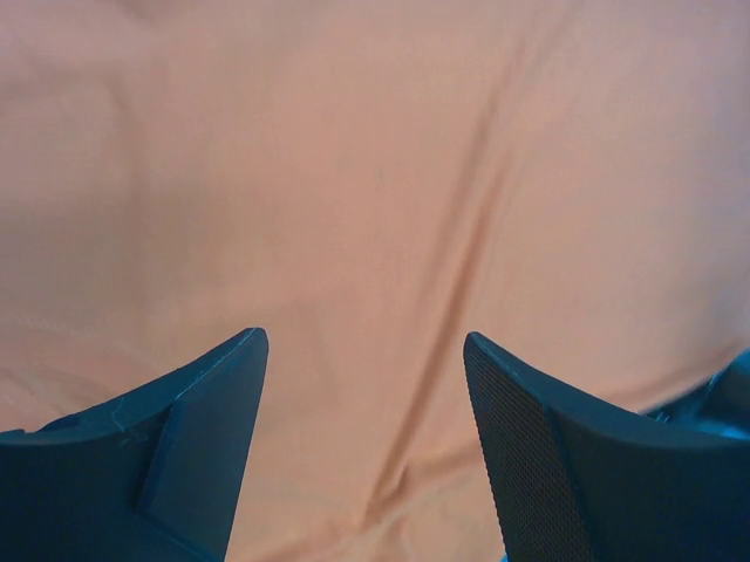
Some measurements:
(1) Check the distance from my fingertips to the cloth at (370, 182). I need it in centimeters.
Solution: The gap is 13.1 cm.
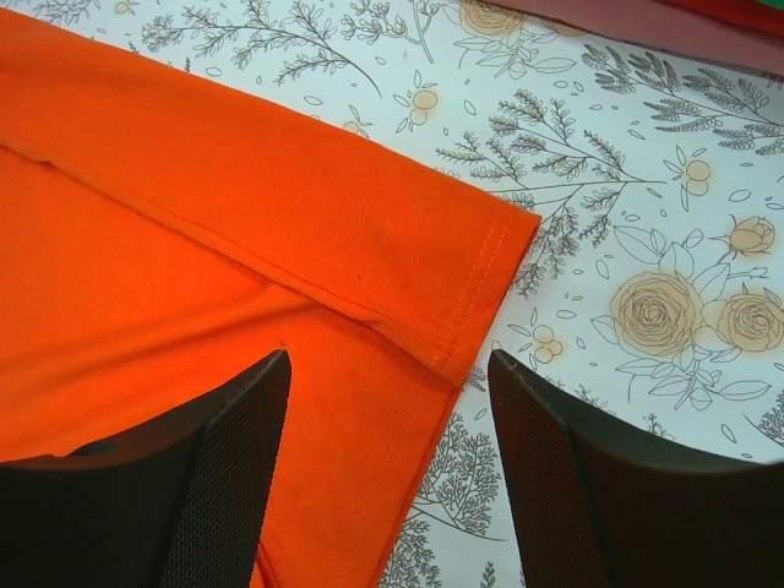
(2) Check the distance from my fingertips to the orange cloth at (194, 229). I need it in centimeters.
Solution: The gap is 16.7 cm.
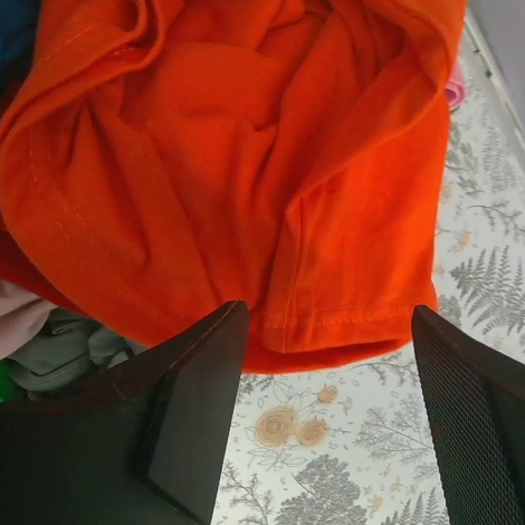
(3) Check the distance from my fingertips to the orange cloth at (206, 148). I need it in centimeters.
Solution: The gap is 7.5 cm.
